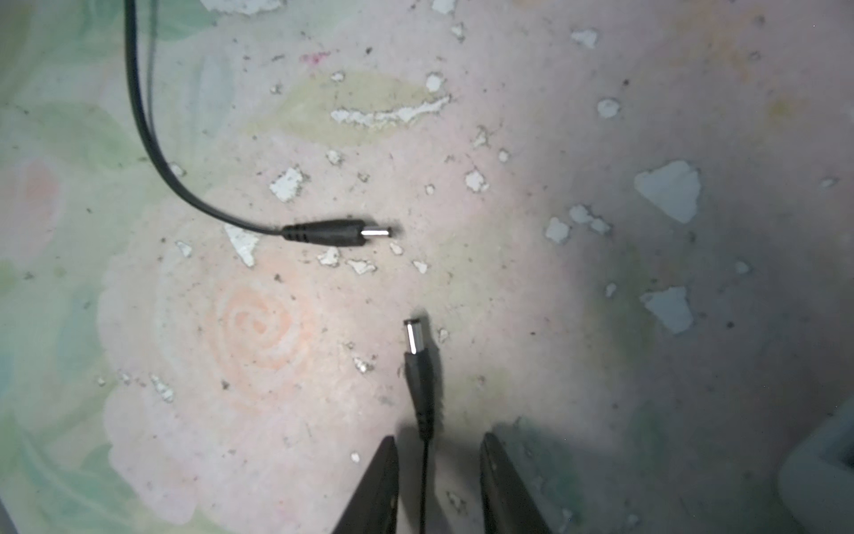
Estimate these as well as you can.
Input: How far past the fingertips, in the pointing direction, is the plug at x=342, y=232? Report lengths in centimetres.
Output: 2.9 cm
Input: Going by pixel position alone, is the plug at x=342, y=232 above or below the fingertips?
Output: above
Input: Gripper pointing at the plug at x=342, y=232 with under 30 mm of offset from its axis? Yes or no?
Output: no
